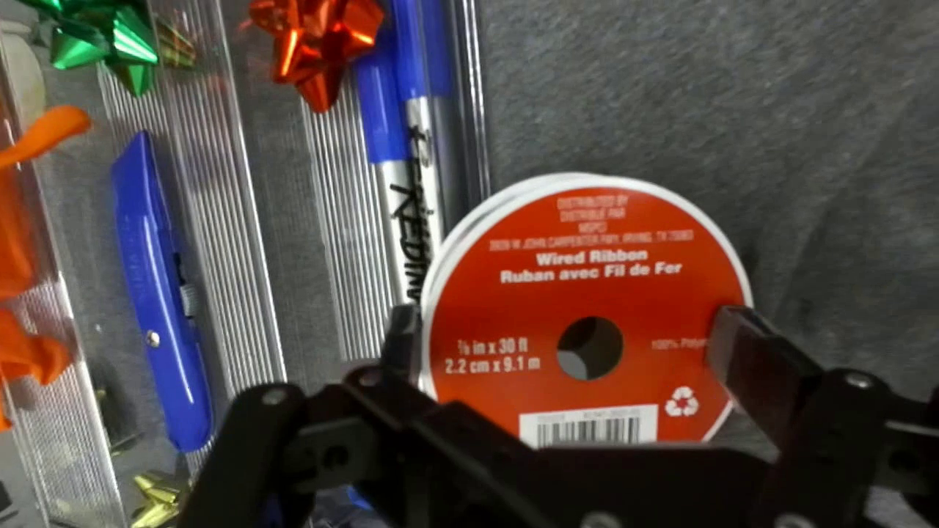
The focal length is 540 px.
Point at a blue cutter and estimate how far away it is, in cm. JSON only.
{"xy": [157, 294], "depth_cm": 22.2}
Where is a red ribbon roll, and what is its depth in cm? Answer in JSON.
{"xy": [513, 307], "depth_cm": 15.4}
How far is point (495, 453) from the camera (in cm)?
8.6
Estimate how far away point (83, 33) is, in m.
0.18
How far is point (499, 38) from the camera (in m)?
0.19
